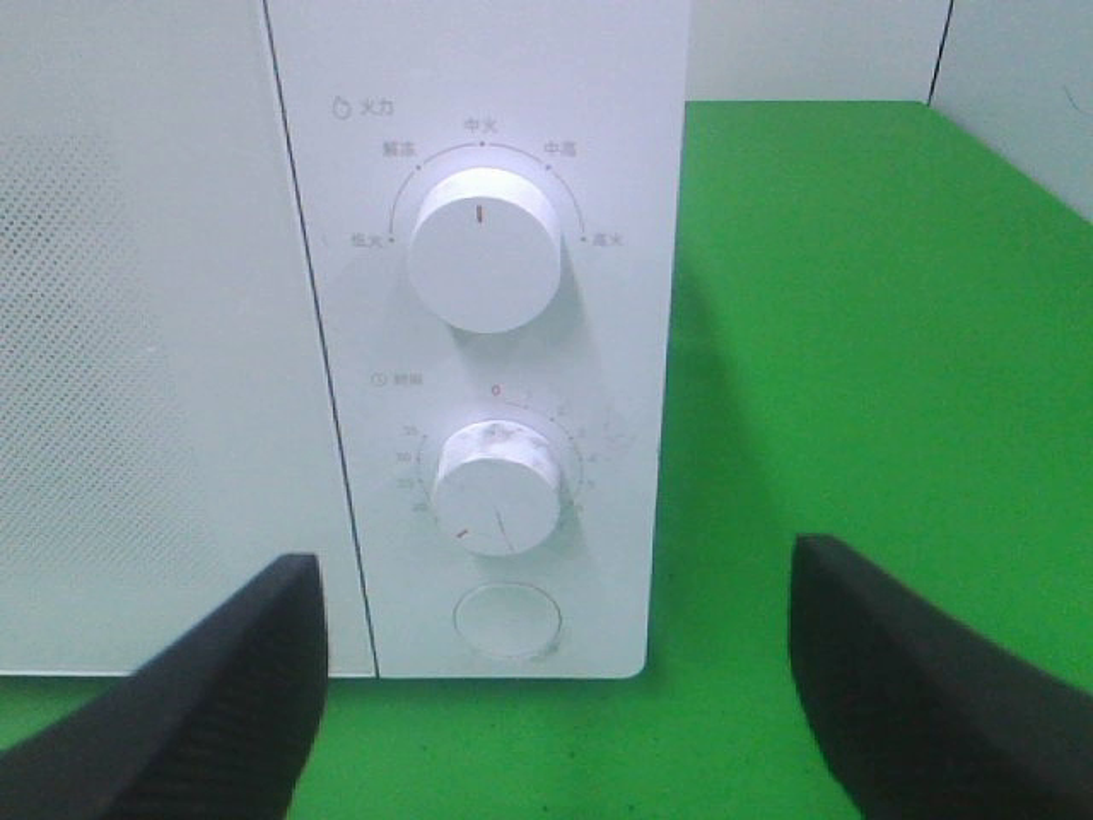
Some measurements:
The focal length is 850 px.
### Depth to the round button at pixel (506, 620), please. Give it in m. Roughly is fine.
about 0.28 m

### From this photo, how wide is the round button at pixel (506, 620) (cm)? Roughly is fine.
about 4 cm

